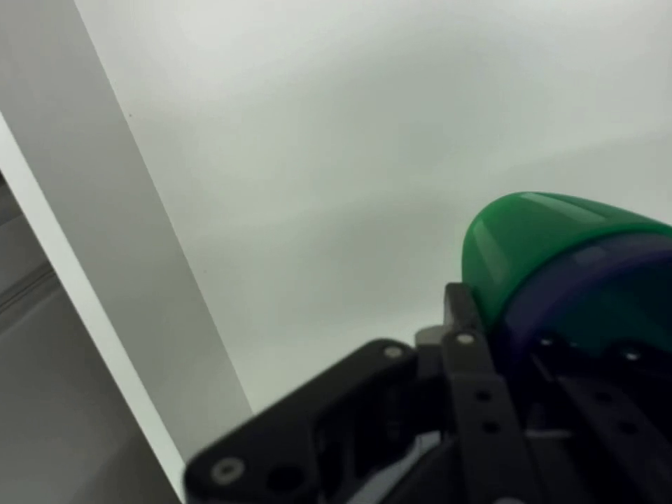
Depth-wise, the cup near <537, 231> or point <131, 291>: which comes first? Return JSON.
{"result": "cup near <537, 231>"}
